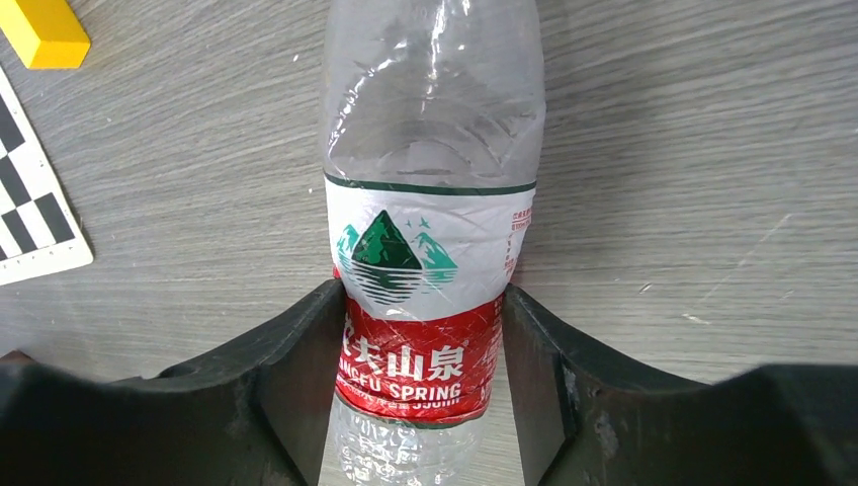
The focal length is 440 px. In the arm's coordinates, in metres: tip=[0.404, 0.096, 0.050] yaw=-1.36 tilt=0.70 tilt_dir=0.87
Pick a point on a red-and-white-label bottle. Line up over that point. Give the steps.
Red-and-white-label bottle: at (430, 253)
Going straight down, the gripper lands at: (422, 293)
Error right in the image: about 0.011 m
Error up in the image: about 0.022 m
Image right, in the arm's axes = (cos(yaw), sin(yaw)) = (cos(-1.36), sin(-1.36)) = (0.209, -0.978)
Image up, in the arm's axes = (-sin(yaw), cos(yaw)) = (0.978, 0.209)
Move = error right * image right + error up * image up = 0.011 * (0.209, -0.978) + 0.022 * (0.978, 0.209) = (0.024, -0.006) m
New position = tip + move = (0.404, 0.096) + (0.024, -0.006) = (0.428, 0.090) m
Length of the move = sqrt(0.024^2 + (-0.006)^2) = 0.025 m
Lined up before moving (within 0.02 m)? 0.025 >= 0.02, so no
